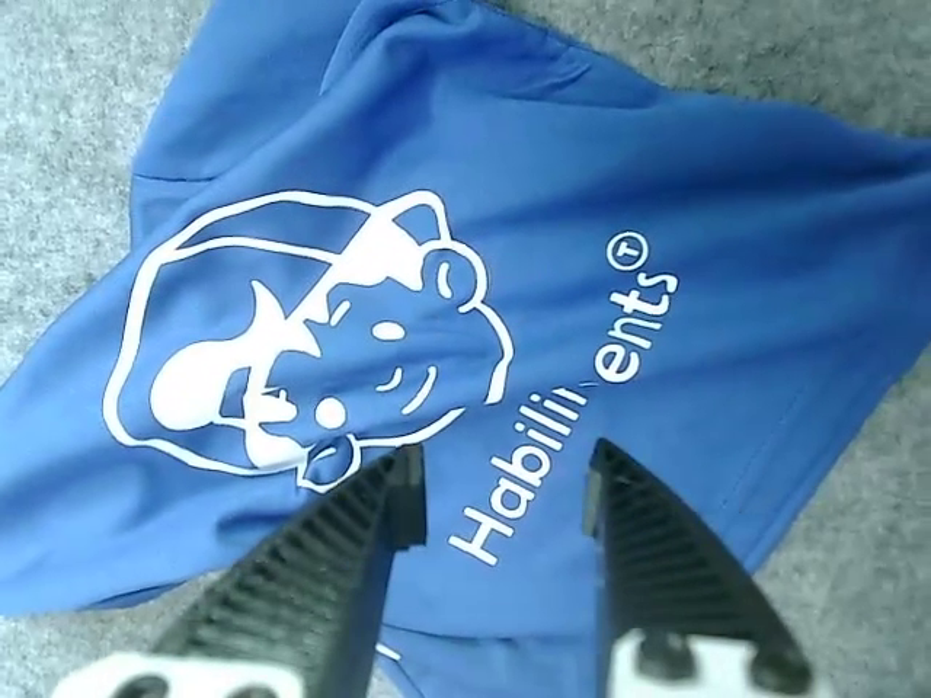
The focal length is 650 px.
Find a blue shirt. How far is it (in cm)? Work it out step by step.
Location: (435, 176)
Opposite edges: (100, 279), (852, 434)
Apparent span = sqrt((852 - 100)^2 + (434 - 279)^2) = 768 px
Physical span: about 24.8 cm
Distance = focal length * physical span / apparent span = 650 * 24.8 / 768 = 21.0 cm
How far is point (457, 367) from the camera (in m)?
0.220
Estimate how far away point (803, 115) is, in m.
0.191
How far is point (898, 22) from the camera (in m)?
0.191
